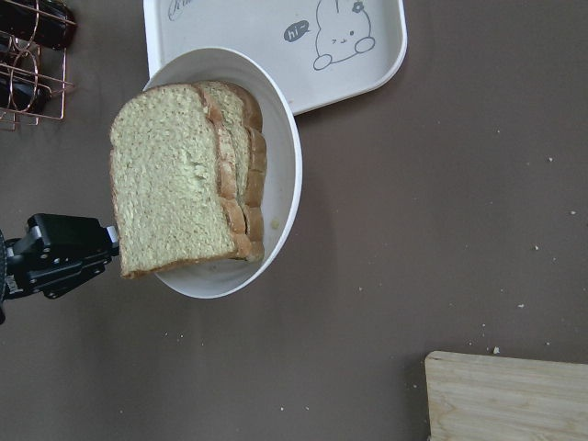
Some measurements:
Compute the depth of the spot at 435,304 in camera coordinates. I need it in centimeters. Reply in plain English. I'd say 32.0 centimeters.
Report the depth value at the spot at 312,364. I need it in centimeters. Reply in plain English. Maybe 38.1 centimeters.
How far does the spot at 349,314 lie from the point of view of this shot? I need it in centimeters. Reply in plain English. Approximately 36.1 centimeters.
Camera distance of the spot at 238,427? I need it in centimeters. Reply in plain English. It's roughly 43.4 centimeters from the lens.
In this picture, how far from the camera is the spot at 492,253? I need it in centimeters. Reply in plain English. The spot at 492,253 sits about 29.6 centimeters away.
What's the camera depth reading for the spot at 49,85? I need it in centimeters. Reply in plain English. Close to 67.1 centimeters.
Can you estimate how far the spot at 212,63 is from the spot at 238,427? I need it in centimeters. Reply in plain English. Straight line: 35.0 centimeters.
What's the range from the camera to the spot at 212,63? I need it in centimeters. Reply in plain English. The camera is 32.2 centimeters from the spot at 212,63.
